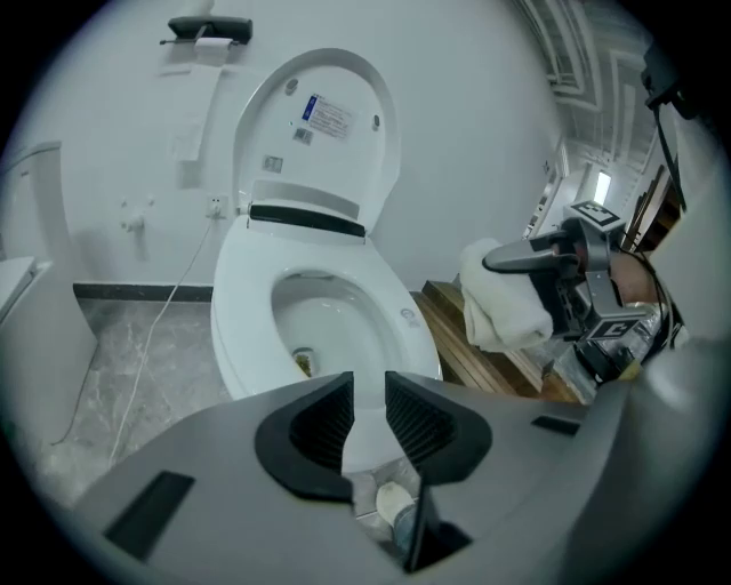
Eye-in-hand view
<question>the depth at the spot at pixel column 331, row 200, in mm? Roughly is fine.</question>
<answer>~461mm</answer>
<question>the camera and the spot at pixel column 369, row 166 less than 300mm apart? Reply YES or NO.</question>
<answer>NO</answer>
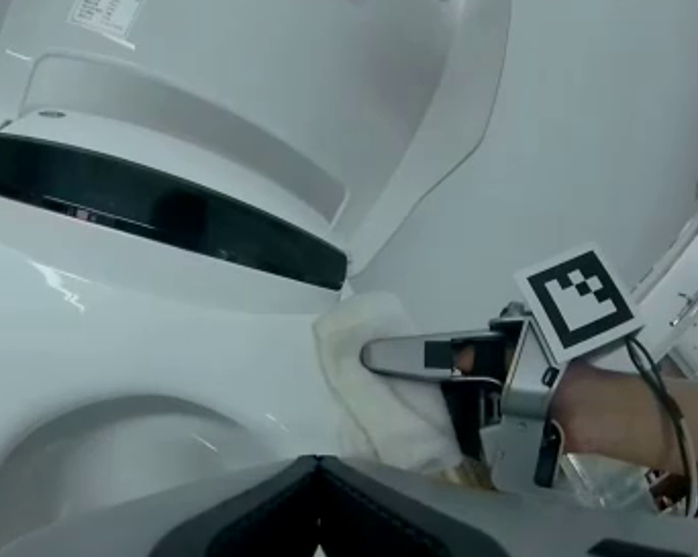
<question>the depth at the spot at pixel column 82, row 402, in mm? Roughly is fine.</question>
<answer>~129mm</answer>
<question>the camera and the spot at pixel column 315, row 264 less than 600mm apart? Reply YES or NO.</question>
<answer>YES</answer>
